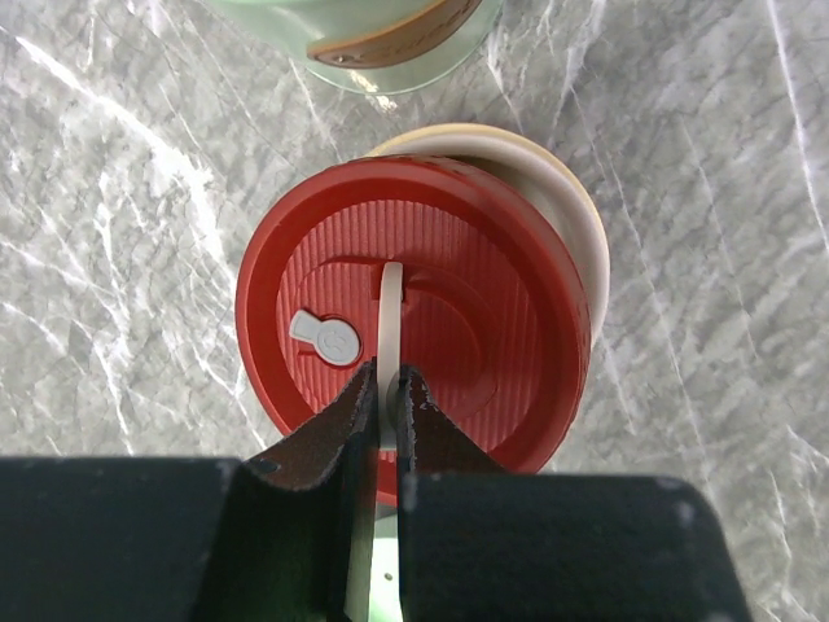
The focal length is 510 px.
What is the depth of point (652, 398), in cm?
24.9
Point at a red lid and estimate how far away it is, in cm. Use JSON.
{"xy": [496, 320], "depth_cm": 15.0}
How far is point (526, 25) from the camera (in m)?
0.21
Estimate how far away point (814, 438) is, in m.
0.25
